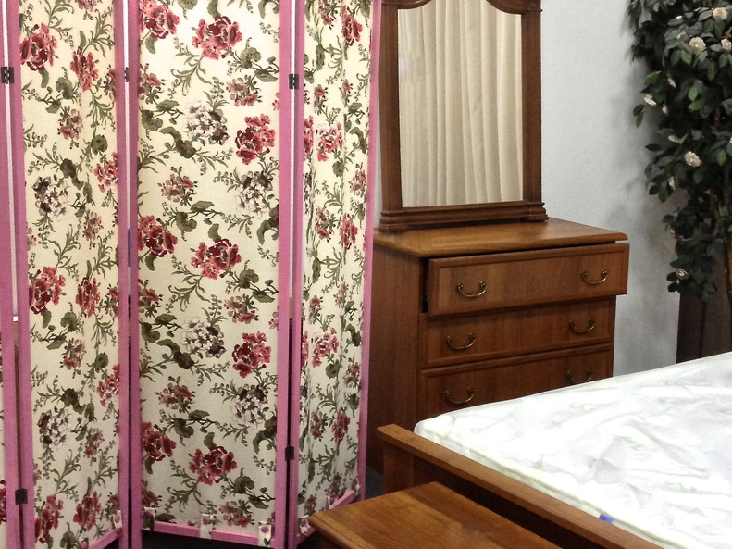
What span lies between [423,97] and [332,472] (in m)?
1.22

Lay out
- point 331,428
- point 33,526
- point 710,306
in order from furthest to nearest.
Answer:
point 710,306 → point 331,428 → point 33,526

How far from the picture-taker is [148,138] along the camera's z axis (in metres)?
2.53

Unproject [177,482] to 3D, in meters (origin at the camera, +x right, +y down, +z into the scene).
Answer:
(-0.48, 0.53, 2.67)

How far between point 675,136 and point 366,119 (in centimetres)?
144

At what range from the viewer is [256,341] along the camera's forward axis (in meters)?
2.56

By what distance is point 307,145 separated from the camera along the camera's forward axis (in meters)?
2.53

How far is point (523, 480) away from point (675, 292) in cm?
224

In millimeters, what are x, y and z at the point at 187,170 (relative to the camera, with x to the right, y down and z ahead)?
(-435, -253, 2525)

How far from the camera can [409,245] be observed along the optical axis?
9.93 ft

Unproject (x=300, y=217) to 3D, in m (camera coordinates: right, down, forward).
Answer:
(-0.16, -0.14, 2.53)

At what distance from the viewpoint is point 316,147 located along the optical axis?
8.46ft

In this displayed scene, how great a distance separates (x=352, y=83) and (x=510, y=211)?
1.02 meters

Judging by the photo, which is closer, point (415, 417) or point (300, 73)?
point (300, 73)

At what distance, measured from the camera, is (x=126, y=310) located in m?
2.59

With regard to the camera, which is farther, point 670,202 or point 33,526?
point 670,202

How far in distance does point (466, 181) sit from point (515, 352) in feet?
1.96

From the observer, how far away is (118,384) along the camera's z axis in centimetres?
259

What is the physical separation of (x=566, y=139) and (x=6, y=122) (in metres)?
2.15

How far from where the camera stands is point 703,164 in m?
3.55

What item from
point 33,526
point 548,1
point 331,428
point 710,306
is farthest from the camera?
point 710,306

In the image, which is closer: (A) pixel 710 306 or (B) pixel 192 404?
(B) pixel 192 404

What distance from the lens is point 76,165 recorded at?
238 centimetres
